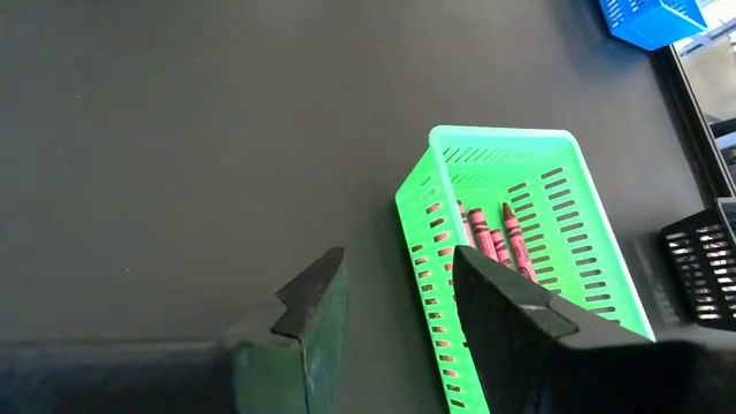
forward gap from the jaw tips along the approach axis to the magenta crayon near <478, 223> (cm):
11
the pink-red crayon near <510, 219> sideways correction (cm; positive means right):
+8
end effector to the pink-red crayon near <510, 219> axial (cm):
13
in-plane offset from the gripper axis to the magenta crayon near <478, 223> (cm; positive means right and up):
+6, -3
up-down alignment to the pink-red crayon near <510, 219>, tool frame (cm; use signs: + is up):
-4
